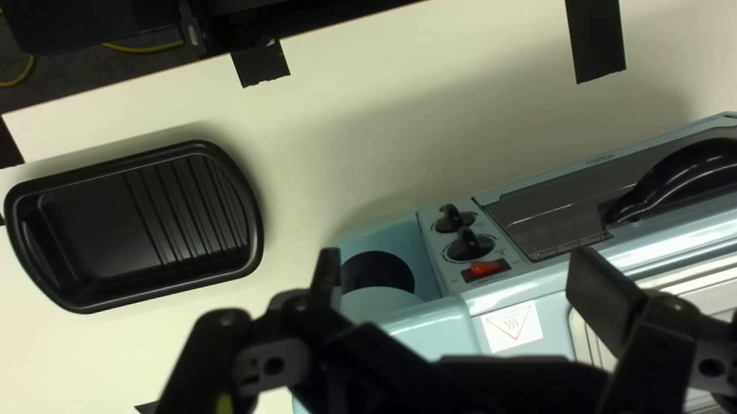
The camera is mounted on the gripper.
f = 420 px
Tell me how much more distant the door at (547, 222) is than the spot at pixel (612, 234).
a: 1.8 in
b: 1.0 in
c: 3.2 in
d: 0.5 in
a
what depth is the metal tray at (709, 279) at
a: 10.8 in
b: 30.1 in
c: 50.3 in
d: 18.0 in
a
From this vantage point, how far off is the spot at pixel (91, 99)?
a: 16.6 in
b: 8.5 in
a
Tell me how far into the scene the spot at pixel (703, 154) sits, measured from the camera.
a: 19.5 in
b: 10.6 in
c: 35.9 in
b
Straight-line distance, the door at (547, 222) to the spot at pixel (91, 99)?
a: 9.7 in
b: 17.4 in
b
